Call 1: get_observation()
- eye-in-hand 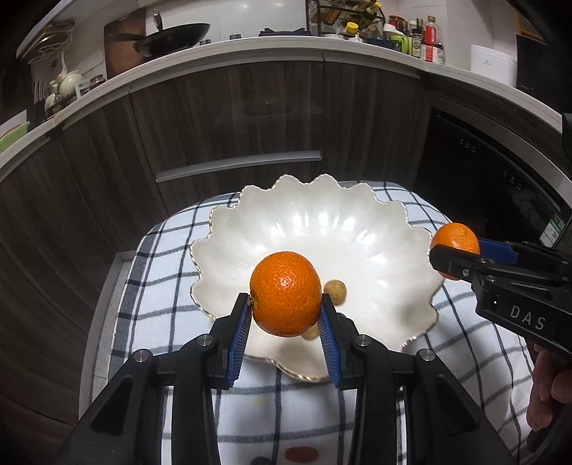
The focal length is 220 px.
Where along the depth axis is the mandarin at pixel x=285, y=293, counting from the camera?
Approx. 95 mm

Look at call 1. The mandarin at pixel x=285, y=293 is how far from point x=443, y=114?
Approx. 780 mm

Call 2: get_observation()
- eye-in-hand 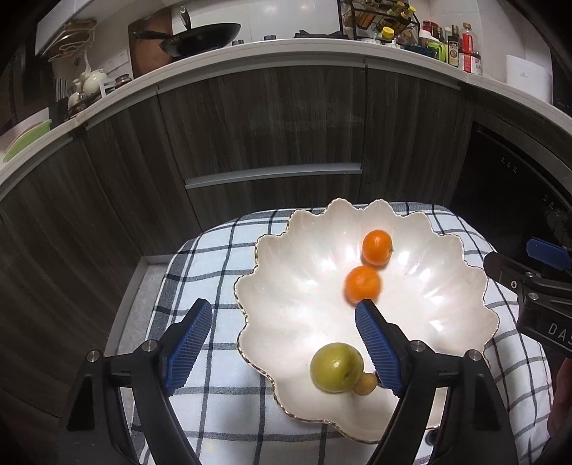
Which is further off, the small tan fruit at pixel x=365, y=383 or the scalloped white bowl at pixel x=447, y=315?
The scalloped white bowl

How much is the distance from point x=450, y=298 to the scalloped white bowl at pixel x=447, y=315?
Approx. 21 mm

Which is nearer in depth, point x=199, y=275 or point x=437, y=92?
Point x=199, y=275

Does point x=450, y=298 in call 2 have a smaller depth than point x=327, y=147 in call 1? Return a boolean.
True

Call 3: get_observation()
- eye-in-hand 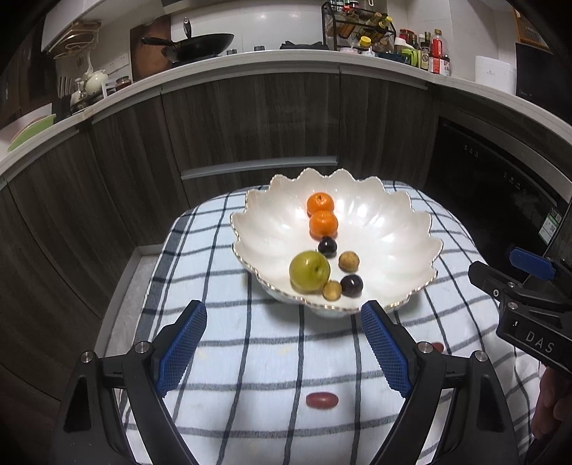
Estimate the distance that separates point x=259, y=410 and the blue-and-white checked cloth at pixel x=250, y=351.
Approx. 67 mm

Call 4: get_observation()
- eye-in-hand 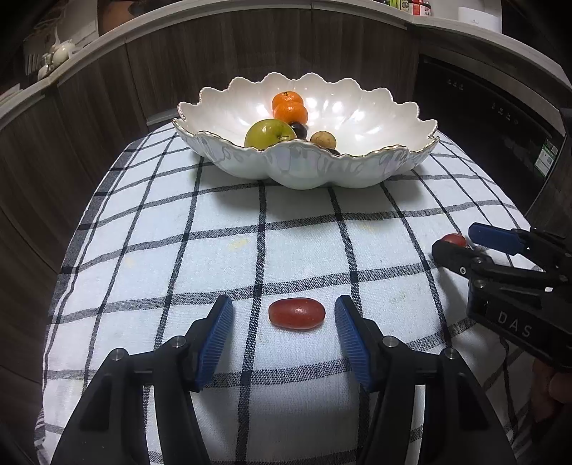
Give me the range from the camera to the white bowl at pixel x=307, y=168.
Approx. 129 mm

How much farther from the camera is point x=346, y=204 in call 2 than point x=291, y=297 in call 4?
158 mm

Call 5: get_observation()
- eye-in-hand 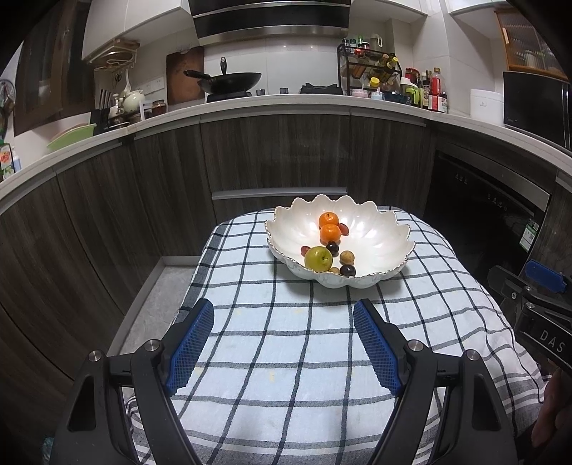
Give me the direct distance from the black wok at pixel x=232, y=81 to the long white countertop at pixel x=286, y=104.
Approx. 348 mm

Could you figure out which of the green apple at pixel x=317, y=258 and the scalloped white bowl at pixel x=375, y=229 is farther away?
The scalloped white bowl

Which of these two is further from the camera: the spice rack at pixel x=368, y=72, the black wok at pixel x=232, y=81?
The spice rack

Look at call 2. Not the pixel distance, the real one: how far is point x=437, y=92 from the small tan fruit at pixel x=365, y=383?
Approx. 753 mm

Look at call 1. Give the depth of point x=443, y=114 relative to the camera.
Approx. 481 mm

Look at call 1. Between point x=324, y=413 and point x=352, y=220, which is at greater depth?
Point x=352, y=220

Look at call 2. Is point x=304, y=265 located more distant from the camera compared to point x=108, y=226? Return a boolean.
False

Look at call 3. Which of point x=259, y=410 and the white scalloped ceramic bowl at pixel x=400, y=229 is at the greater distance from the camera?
The white scalloped ceramic bowl at pixel x=400, y=229

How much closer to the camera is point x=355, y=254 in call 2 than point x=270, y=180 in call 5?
579 mm

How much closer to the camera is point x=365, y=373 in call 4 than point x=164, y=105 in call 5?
987 mm

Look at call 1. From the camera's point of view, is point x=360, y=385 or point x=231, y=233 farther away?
Point x=231, y=233

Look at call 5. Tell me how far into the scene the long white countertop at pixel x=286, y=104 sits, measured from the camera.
Approx. 675 mm

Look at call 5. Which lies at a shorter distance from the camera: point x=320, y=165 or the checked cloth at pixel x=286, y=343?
The checked cloth at pixel x=286, y=343

